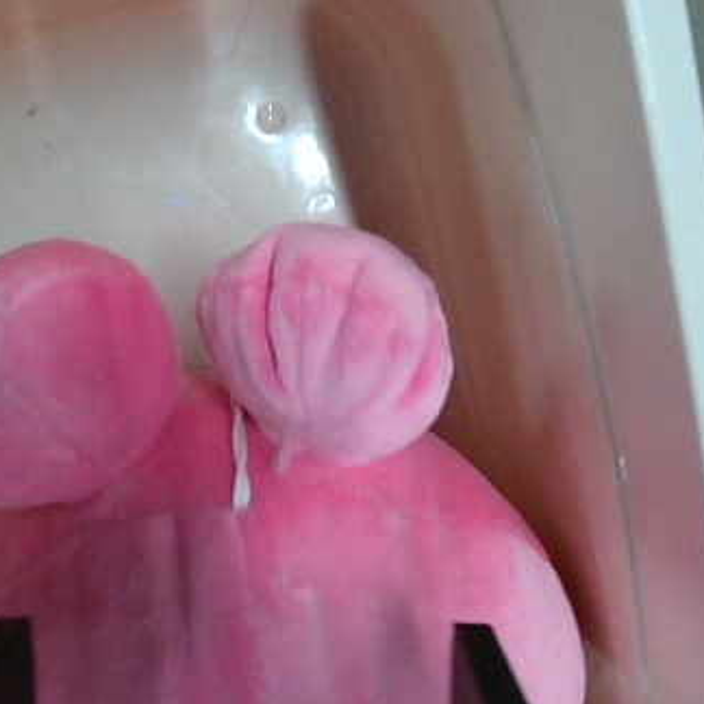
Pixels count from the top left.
<question>camera view, up or down, to get the fingers pointed at the toy</question>
<answer>up</answer>
<question>What is the distance between the camera and the toy? Roughly is fine.</question>
<answer>18 cm</answer>
